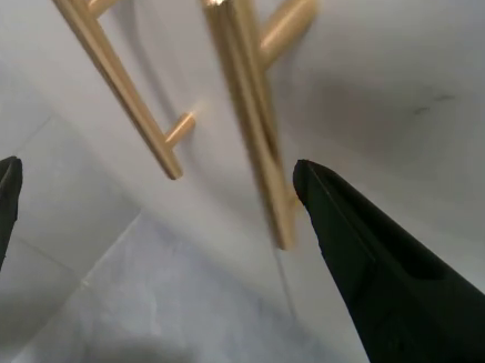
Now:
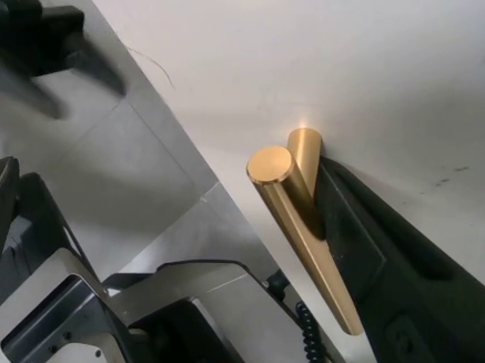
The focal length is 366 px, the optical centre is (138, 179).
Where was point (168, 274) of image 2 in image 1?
out of view
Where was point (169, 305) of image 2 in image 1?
out of view
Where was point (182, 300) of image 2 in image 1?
out of view
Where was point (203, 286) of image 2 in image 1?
out of view
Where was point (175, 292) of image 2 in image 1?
out of view
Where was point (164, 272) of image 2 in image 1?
out of view
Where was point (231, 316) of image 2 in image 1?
out of view
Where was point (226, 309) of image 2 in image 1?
out of view
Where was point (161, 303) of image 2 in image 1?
out of view
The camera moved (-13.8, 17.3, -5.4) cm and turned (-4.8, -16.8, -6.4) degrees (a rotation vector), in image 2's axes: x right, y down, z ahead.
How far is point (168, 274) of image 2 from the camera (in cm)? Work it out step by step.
Same point in image 1: out of view, so can't triangulate
Depth: about 70.3 cm
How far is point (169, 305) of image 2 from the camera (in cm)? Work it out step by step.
Same point in image 1: out of view, so can't triangulate
Depth: about 64.9 cm
